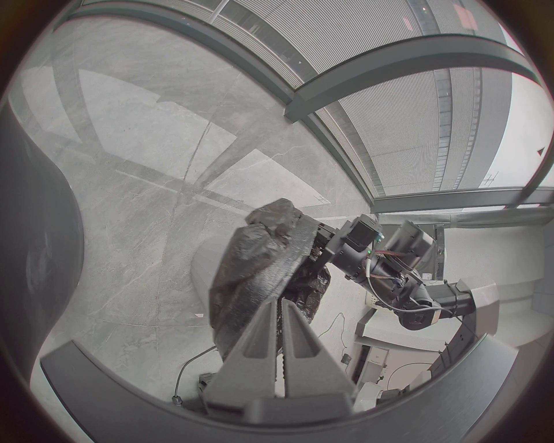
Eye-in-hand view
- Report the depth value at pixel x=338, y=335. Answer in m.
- Approx. 0.96 meters.
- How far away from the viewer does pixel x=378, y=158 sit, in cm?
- Approx. 93 centimeters.
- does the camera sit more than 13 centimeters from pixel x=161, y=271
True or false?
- True.
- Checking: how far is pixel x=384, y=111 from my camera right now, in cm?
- Approx. 55 centimeters.
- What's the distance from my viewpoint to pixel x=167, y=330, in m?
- Approx. 0.27 meters.
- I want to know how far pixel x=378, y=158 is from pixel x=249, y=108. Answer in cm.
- Approx. 97 centimeters.
